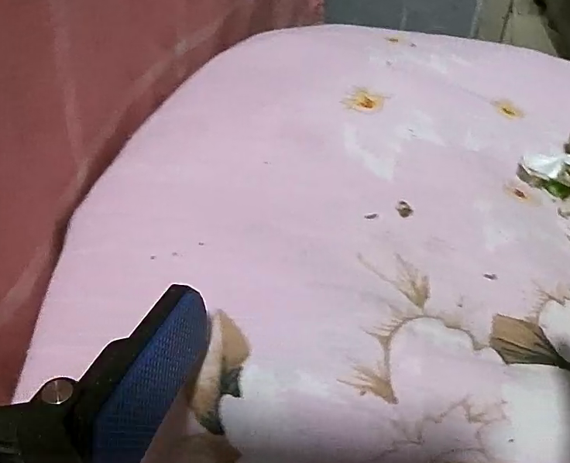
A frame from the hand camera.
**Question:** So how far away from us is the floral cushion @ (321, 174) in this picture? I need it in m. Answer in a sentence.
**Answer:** Looking through the camera, the floral cushion @ (321, 174) is about 0.169 meters away.

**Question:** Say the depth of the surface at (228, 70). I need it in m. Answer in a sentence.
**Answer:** In camera coordinates, the surface at (228, 70) has a depth of 0.220 meters.

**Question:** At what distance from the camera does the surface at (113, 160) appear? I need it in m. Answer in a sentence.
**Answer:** From the lens, the surface at (113, 160) is about 0.190 meters away.

